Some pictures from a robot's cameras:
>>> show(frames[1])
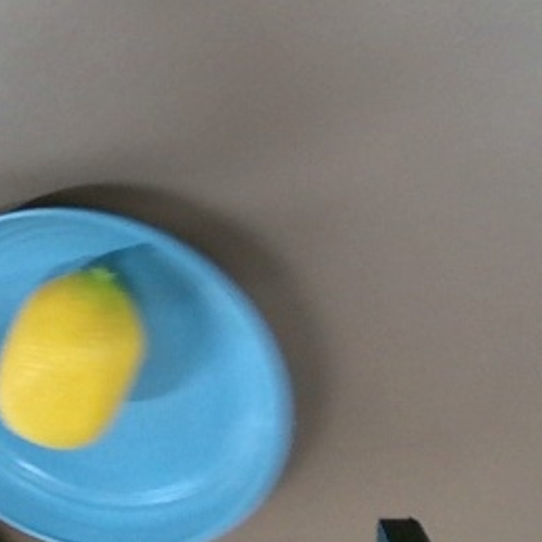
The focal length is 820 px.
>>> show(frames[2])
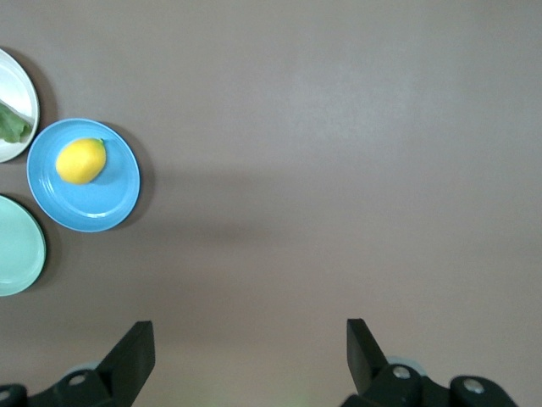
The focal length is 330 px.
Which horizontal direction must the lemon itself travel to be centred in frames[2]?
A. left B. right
B.
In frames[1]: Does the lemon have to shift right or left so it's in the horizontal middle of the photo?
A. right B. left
A.
